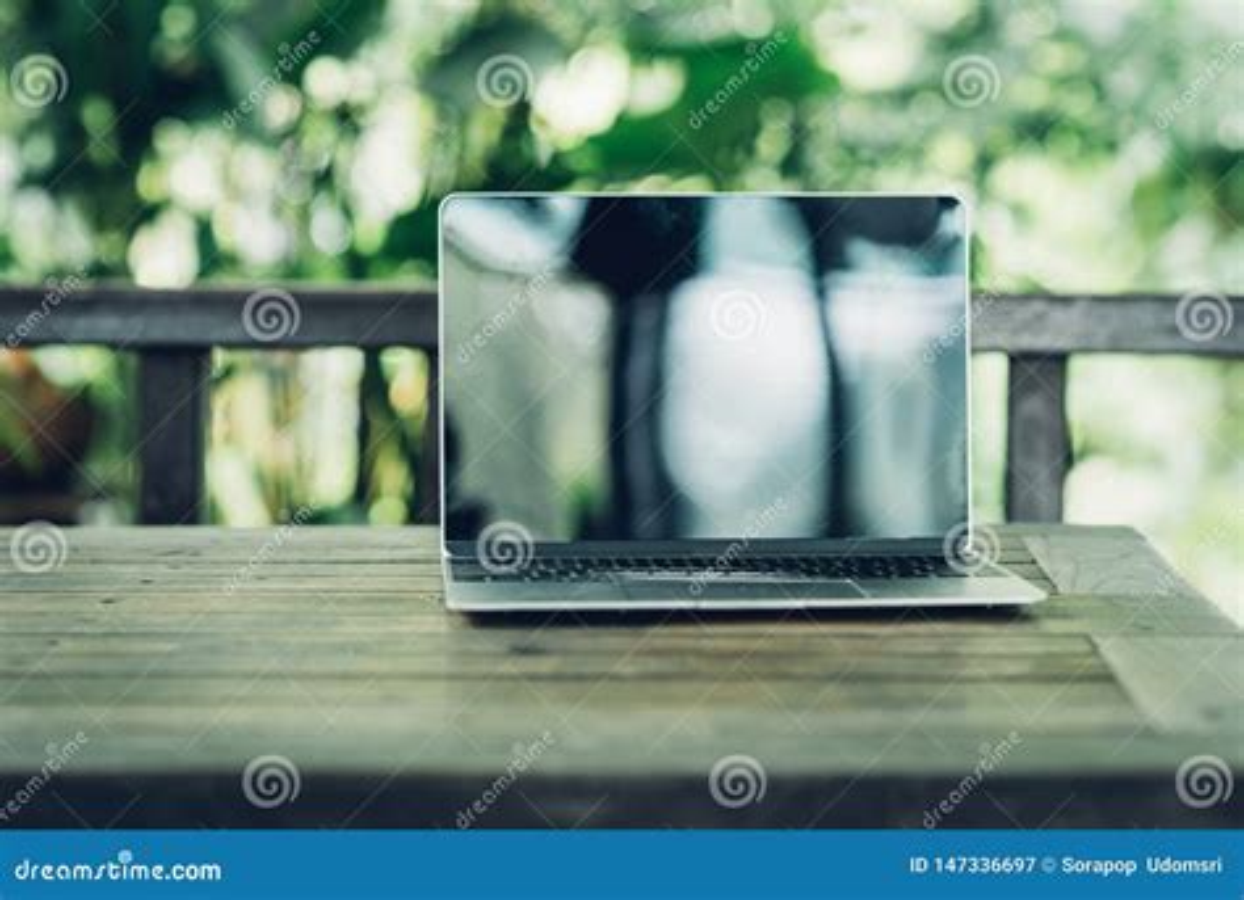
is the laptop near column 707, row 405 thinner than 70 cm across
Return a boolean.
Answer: True
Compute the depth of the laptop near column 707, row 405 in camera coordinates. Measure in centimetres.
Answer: 149.6 cm
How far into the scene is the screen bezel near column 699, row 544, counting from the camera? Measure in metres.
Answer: 1.486 m
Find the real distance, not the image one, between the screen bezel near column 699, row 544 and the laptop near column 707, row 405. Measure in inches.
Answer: 3.1 in
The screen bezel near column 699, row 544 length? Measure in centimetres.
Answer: 30.7 cm
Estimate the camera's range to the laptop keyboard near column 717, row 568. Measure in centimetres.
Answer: 146.7 cm
